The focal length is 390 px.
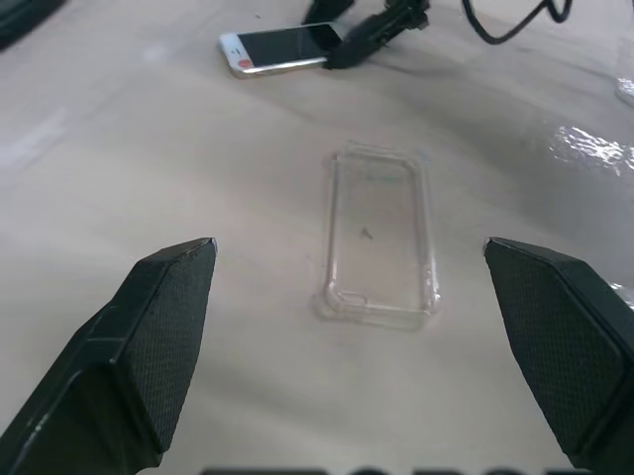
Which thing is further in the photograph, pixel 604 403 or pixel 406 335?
pixel 406 335

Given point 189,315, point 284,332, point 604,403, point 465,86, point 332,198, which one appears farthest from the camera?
point 465,86

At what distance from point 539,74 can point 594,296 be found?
0.38 meters

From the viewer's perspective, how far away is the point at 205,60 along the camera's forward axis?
0.31 m

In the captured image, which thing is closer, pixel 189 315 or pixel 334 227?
pixel 189 315

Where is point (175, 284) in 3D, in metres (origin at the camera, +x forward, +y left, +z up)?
(0.075, 0.027, -0.009)

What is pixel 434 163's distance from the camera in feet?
0.94

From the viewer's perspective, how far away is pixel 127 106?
0.27 metres

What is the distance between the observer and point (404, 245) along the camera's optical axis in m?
0.24

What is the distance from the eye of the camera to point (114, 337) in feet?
0.20

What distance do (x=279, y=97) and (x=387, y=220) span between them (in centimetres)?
13.1

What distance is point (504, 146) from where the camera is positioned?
310 mm

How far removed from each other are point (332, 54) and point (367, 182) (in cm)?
12.6

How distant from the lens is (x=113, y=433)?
60 mm

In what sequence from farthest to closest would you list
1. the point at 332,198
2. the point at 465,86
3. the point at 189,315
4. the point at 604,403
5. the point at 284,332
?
the point at 465,86
the point at 332,198
the point at 284,332
the point at 189,315
the point at 604,403

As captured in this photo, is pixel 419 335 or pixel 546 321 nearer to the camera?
pixel 546 321

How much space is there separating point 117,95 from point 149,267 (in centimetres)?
25.3

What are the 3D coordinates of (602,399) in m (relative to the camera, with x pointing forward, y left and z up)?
(0.061, -0.045, -0.025)

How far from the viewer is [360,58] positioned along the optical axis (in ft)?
1.07

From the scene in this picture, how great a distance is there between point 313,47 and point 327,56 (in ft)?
0.05

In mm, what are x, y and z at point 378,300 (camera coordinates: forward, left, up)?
(217, -34, -34)

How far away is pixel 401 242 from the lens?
0.24 m

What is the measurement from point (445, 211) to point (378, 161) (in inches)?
2.28
